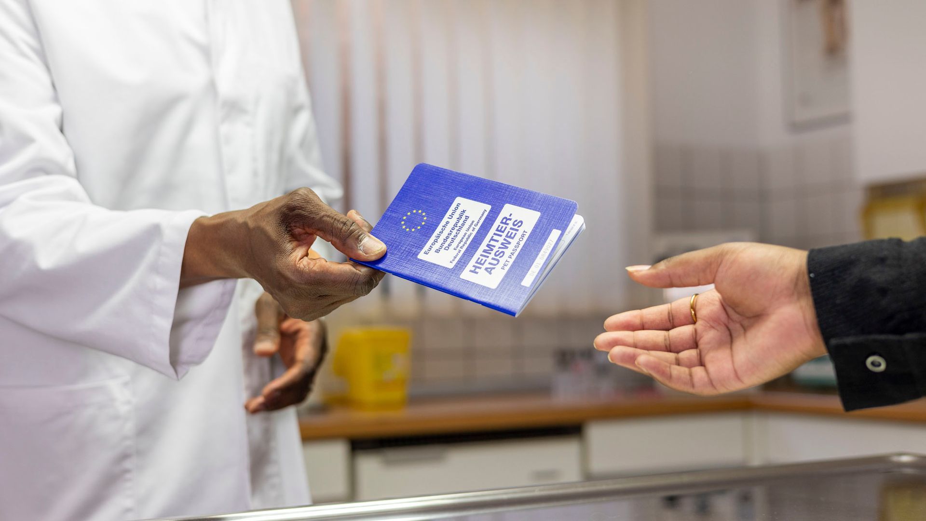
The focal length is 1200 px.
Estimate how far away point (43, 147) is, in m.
1.008
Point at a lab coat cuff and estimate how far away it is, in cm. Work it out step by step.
Location: (183, 307)
Opposite edges: (183, 212), (183, 376)
Apparent size = 376 − 212 = 164 px
True size ≈ 13.6 cm
Depth = focal length × true size ÷ apparent size = 1200 × 13.6 ÷ 164 = 99.5 cm
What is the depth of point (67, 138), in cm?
105.3
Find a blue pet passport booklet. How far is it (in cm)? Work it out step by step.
Location: (475, 237)
Opposite edges: (375, 226), (567, 247)
Apparent size = √((567 − 375)² + (247 − 226)²) = 193 px
True size ≈ 15.1 cm
Depth = focal length × true size ÷ apparent size = 1200 × 15.1 ÷ 193 = 93.9 cm
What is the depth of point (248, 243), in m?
0.936
